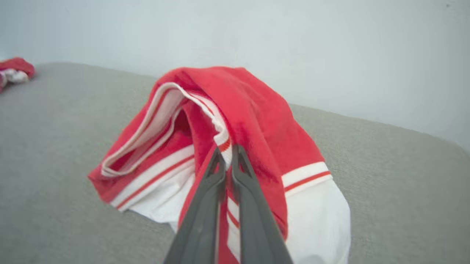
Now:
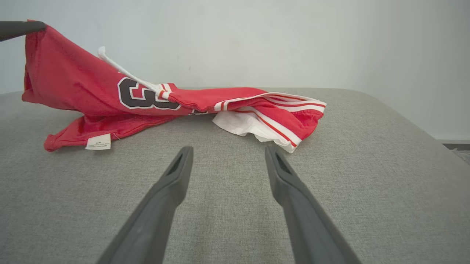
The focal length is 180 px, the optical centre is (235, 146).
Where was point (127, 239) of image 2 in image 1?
on the gripper
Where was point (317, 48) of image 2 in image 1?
[416, 67]
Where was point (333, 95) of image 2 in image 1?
[430, 146]
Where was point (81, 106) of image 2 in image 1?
moved
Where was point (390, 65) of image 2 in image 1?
out of view
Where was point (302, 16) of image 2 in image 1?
[412, 22]
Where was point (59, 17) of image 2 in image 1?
out of view
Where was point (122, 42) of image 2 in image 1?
[177, 11]
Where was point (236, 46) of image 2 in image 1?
[312, 42]
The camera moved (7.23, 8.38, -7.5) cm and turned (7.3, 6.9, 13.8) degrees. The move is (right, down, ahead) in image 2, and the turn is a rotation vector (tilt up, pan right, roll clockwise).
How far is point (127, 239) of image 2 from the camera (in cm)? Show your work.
In image 1: it moves with the camera, so can't triangulate
Estimated depth ≈ 5.7 cm
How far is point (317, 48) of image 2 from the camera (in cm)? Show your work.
In image 1: (416, 67)
Lens distortion: too large to triangulate
Estimated depth ≈ 55.9 cm
